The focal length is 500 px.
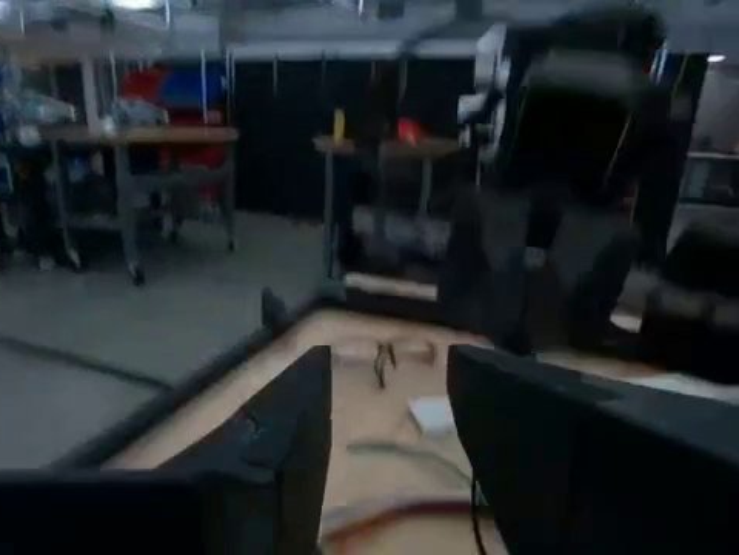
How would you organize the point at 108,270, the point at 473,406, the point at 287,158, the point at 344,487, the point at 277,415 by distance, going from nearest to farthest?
1. the point at 277,415
2. the point at 473,406
3. the point at 344,487
4. the point at 108,270
5. the point at 287,158

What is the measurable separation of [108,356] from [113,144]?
1679mm

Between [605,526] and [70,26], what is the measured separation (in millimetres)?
6023

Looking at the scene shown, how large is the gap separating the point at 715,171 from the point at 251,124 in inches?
179.39

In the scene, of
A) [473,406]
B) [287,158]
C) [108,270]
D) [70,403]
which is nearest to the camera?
[473,406]

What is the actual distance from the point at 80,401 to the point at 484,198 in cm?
221.1

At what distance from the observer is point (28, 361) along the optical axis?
2265 millimetres

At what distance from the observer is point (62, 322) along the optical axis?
266.4 cm

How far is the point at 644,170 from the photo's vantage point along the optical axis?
0.226m

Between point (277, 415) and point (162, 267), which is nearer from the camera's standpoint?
point (277, 415)

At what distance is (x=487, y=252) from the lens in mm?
202

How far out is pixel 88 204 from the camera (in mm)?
3632

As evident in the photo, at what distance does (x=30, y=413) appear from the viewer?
1872 mm

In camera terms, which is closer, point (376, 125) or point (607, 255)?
point (607, 255)

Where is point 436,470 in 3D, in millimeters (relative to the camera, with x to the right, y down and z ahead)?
(58, 168, 432)

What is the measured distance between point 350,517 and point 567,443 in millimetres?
346

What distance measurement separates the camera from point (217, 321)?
279.5cm

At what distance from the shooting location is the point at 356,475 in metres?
0.420

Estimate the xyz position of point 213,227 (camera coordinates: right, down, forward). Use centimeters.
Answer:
(-157.5, -50.4, 496.4)

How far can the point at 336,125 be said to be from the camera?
9.746 feet

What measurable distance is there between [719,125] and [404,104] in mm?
2934

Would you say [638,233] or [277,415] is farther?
[638,233]

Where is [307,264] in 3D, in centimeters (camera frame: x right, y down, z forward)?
(-49.7, -10.4, 395.3)
